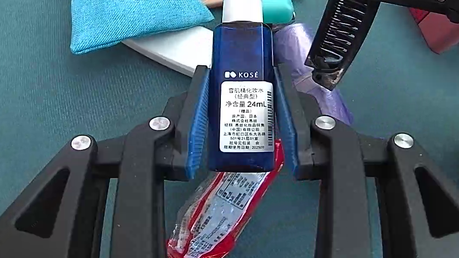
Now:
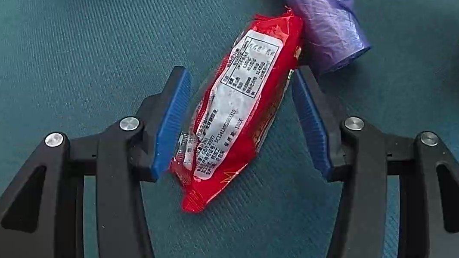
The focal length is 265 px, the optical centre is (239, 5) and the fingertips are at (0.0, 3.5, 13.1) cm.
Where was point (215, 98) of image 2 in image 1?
[210, 207]
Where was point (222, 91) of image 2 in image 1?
[216, 202]
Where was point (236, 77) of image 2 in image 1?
[229, 191]
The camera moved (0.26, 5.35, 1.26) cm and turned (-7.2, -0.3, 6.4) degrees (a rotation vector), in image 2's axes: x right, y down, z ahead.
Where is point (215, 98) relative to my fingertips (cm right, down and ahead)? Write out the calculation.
In image 1: (210, 207)
Lens distortion: too large to triangulate
Depth ≈ 11.2 cm
Right of the camera ≈ -1.0 cm
Down from the camera ≈ 4.1 cm
From the fingertips = (right, down, depth) - fingertips = (-1.0, 4.1, 11.2) - (0.0, 3.5, 13.1) = (-1.0, 0.6, -1.9) cm
Between the fingers? yes
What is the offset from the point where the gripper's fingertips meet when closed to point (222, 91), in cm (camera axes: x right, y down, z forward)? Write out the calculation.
In image 1: (216, 202)
Lens distortion: too large to triangulate
Depth ≈ 11.3 cm
Right of the camera = (x - centre x) × depth / focal length = (222 - 239) × 11.3 / 265 = -0.7 cm
Down from the camera = (y - centre y) × depth / focal length = (91 - 5) × 11.3 / 265 = 3.7 cm
From the fingertips = (right, down, depth) - fingertips = (-0.7, 3.7, 11.3) - (0.0, 3.5, 13.1) = (-0.7, 0.2, -1.8) cm
Between the fingers? yes
